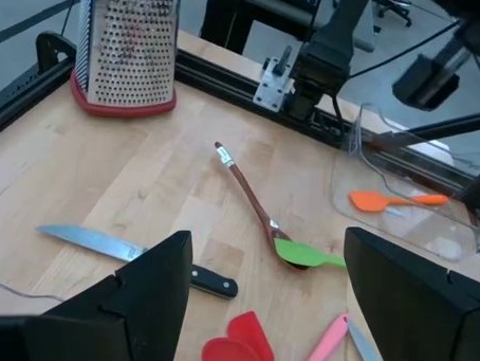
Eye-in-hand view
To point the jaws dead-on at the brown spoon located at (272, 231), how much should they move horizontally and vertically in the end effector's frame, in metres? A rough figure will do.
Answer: 0.04 metres to the right; 0.16 metres down
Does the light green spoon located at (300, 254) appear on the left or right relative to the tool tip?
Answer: right
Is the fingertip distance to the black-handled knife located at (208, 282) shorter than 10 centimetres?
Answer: nope
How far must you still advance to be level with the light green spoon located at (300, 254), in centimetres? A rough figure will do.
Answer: 27 centimetres
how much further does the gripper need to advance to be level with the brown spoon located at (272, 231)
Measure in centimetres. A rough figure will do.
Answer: 30 centimetres
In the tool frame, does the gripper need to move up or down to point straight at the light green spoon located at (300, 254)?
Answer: down
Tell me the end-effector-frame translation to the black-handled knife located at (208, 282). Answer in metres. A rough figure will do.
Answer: 0.04 metres to the left; 0.17 metres down; 0.21 metres forward
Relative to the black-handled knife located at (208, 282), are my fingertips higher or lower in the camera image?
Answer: higher
